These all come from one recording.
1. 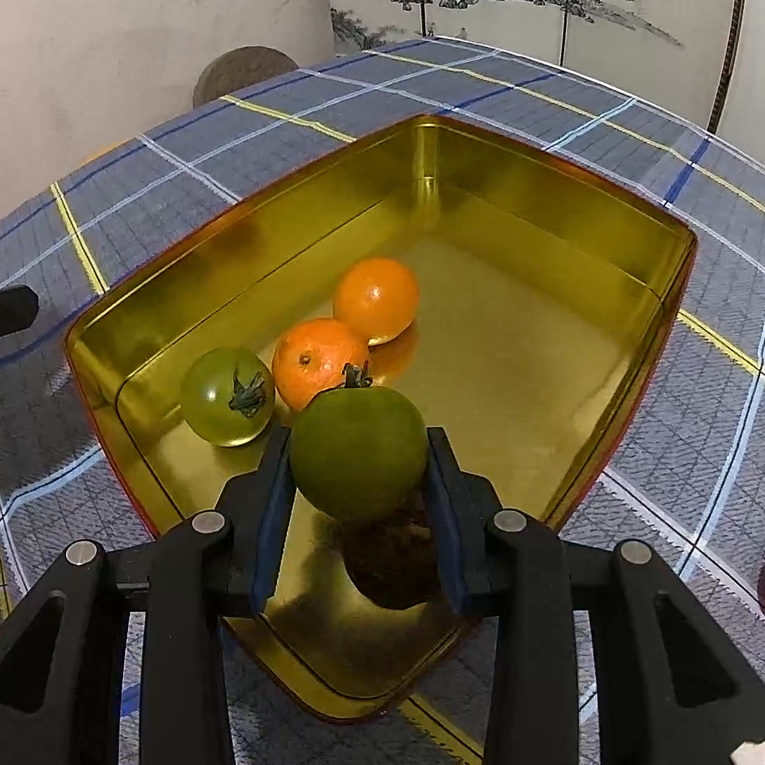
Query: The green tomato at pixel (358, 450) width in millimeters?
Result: 34
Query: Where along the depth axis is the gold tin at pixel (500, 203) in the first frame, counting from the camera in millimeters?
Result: 238
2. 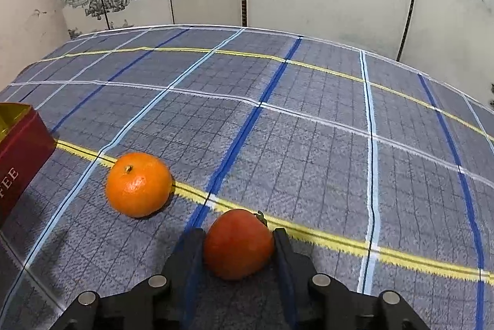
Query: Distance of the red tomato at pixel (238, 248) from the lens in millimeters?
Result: 98
